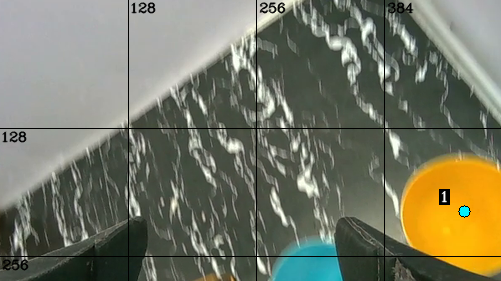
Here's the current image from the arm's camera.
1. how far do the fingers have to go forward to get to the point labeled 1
I'd say 9.1 centimeters.
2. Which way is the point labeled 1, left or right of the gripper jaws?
The point labeled 1? right.
